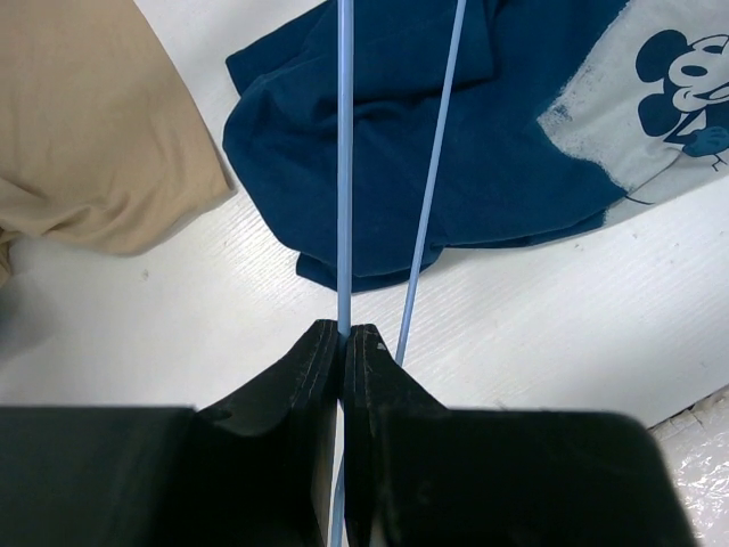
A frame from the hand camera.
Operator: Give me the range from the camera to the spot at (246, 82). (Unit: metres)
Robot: Its depth is about 0.329 metres.
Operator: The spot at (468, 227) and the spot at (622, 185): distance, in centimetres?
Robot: It comes to 10.1 centimetres.
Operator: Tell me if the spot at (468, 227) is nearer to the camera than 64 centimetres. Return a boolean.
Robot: true
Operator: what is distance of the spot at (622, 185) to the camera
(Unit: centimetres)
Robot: 27.3 centimetres, roughly.
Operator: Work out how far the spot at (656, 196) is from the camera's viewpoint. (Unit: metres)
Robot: Looks like 0.277 metres.
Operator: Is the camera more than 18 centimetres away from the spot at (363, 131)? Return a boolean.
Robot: true
